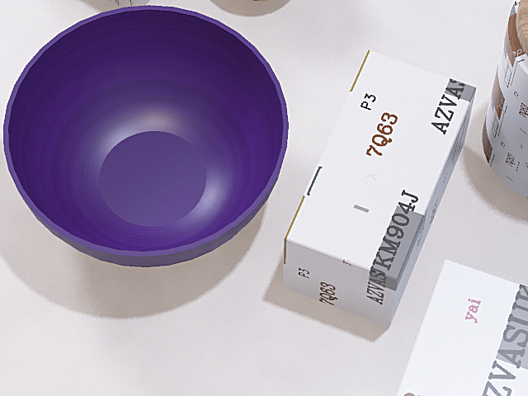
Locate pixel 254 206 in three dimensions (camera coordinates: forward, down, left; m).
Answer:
(0.951, 0.005, 0.005)

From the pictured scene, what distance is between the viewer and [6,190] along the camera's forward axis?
1.033 meters

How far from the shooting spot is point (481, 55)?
1.074 m

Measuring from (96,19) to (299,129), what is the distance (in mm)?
143

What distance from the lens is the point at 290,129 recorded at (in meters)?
1.051

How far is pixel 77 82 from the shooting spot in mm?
1029

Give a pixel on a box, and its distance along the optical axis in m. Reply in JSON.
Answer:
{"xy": [377, 188], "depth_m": 0.956}

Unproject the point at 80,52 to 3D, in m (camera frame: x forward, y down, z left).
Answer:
(1.019, -0.087, 0.109)

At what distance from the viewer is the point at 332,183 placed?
0.957m

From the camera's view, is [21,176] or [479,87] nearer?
[21,176]

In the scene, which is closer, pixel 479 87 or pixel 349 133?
pixel 349 133

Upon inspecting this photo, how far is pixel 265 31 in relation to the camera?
1082 millimetres

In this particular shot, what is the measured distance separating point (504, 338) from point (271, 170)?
21.9 cm

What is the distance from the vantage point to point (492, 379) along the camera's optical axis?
0.812m

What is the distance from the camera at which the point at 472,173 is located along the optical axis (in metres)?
1.038

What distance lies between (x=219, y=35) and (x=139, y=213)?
11.6cm

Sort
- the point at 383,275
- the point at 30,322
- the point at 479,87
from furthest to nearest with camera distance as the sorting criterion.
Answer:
the point at 479,87
the point at 30,322
the point at 383,275

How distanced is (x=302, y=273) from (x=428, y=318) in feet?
0.526
